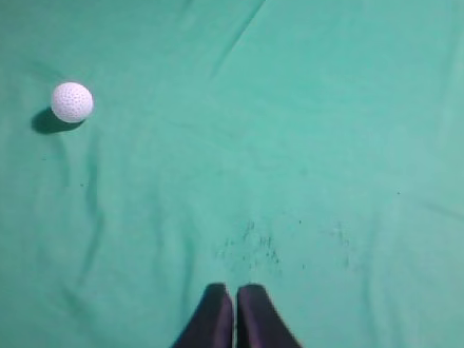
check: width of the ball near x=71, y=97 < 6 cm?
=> Yes
